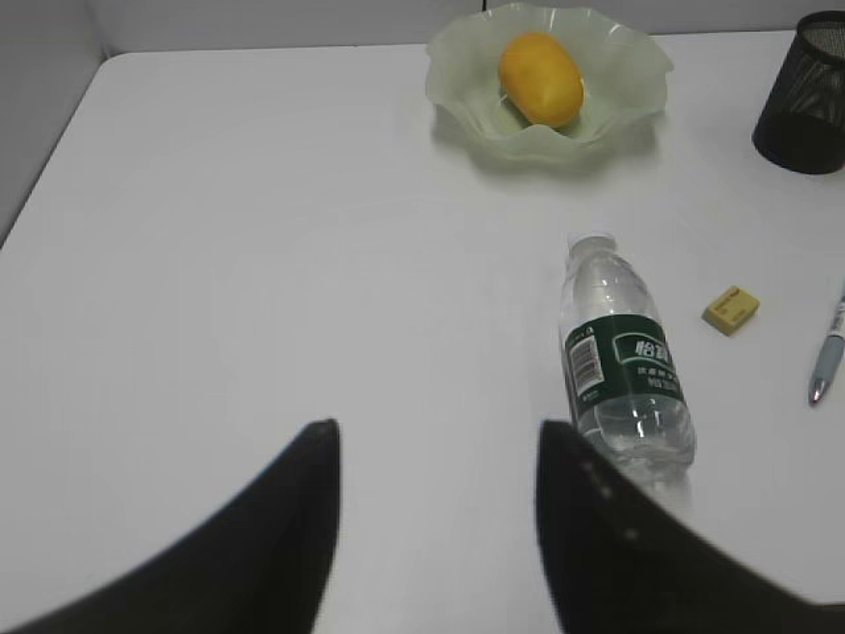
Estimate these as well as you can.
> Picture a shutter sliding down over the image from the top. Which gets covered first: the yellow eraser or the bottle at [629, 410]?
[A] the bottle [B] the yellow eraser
[B]
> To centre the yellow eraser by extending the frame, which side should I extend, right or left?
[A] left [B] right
[B]
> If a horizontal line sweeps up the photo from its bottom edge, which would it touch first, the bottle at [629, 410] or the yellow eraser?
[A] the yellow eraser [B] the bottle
[B]
